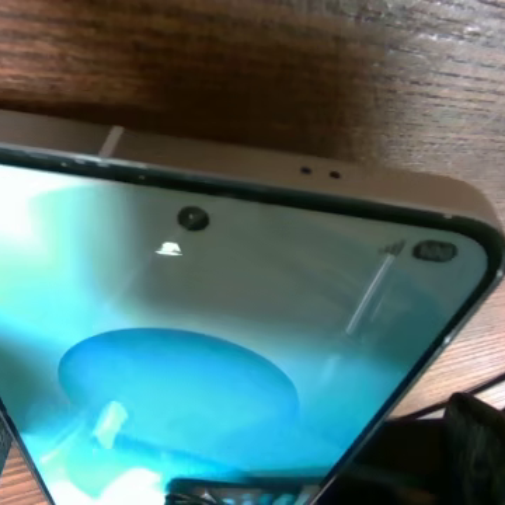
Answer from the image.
does the phone fall within 100 mm of gripper tips Yes.
